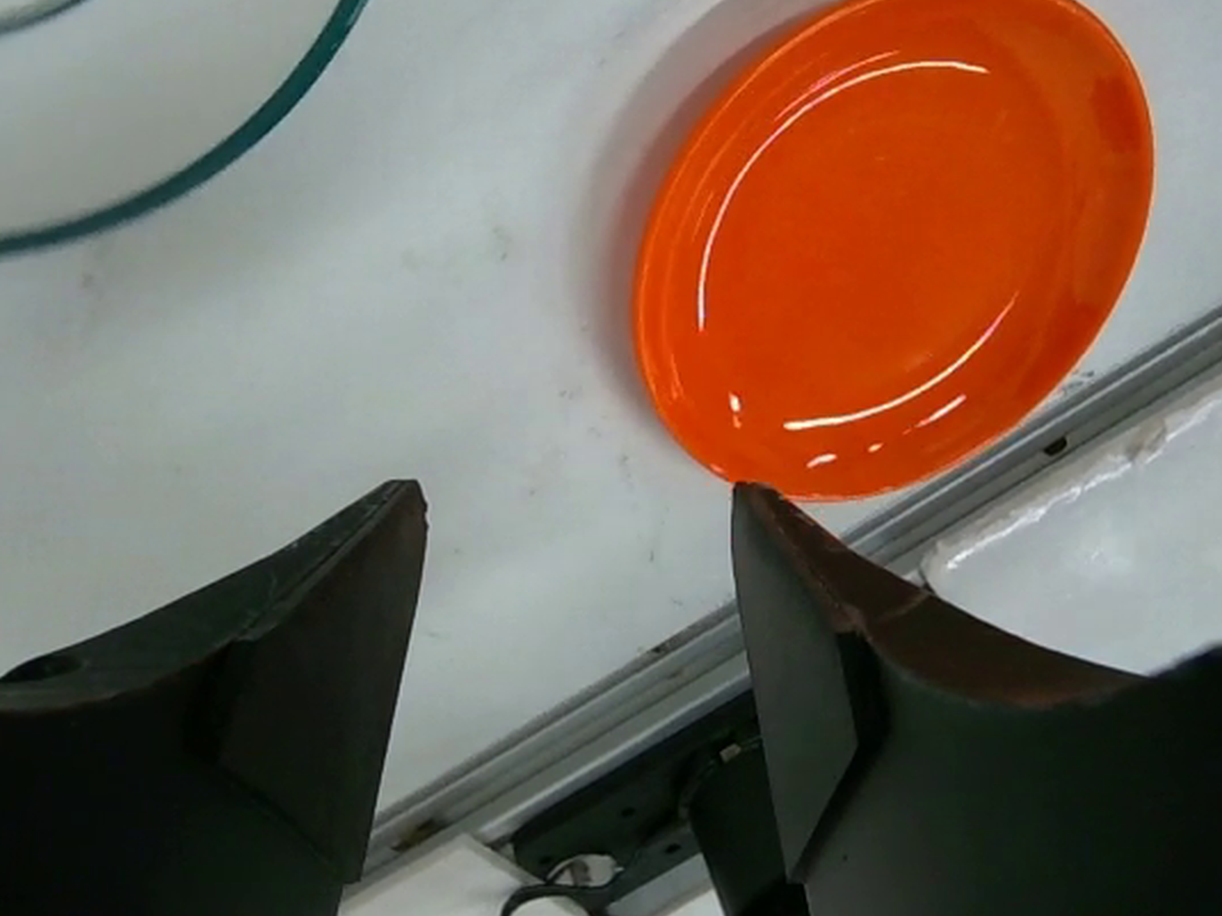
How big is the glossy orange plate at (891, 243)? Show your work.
Real size ≈ 14.7 cm
Edges: (683, 446), (1103, 26)
Size in pixels = √((1103 - 683)² + (446 - 26)²) = 594 px
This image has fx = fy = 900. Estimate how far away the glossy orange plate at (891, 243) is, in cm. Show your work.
Depth = focal length × real size / size in pixels = 900 × 14.7 / 594 = 22.3 cm
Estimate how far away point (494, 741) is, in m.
0.325
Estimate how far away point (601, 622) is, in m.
0.305
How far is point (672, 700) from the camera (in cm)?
33.9
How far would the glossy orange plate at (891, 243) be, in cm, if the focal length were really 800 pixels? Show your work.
Depth = focal length × real size / size in pixels = 800 × 14.7 / 594 = 19.8 cm
